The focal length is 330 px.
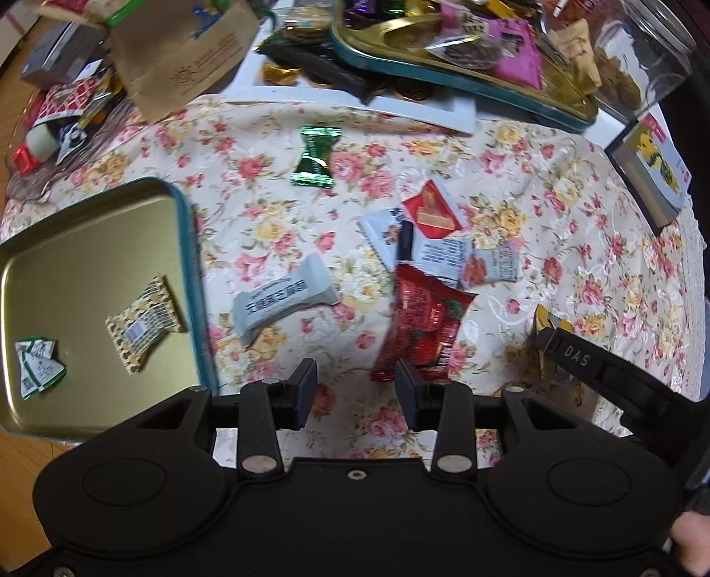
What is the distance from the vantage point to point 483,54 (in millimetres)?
197

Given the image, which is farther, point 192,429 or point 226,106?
point 226,106

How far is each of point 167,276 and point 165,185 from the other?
7.2 cm

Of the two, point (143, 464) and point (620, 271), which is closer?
point (143, 464)

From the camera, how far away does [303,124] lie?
0.25 m

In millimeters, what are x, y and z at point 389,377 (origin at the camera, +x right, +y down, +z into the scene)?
(22, 64, 234)

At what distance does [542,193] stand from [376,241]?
16.8 centimetres

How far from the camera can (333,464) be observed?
0.202ft

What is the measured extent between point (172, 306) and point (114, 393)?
0.10 m

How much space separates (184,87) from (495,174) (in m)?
0.30

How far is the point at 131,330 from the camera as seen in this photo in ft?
0.69

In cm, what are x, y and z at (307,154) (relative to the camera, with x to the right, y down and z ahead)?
(-4.0, -10.6, 24.4)

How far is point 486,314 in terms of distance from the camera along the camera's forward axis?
0.25m

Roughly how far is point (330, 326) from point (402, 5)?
0.927 ft

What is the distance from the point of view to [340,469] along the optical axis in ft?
0.20

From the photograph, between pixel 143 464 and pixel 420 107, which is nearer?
pixel 143 464

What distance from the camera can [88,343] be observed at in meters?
0.22

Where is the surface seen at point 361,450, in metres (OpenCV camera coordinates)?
(0.003, 0.121, 0.228)

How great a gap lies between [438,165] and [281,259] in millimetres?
151

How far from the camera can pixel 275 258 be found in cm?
24.6

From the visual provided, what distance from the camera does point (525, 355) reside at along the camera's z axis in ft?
0.80
